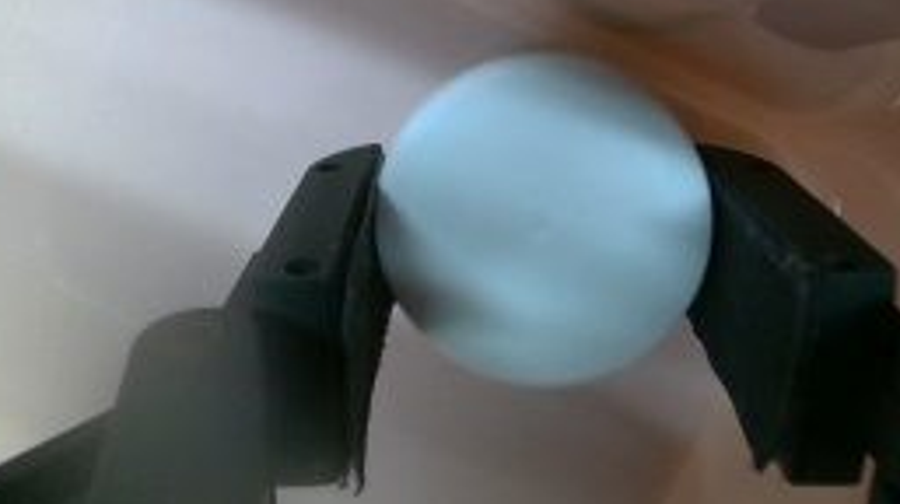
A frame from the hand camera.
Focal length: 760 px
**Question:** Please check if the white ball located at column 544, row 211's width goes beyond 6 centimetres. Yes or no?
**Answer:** no

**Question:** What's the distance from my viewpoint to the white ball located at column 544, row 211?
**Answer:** 89 millimetres

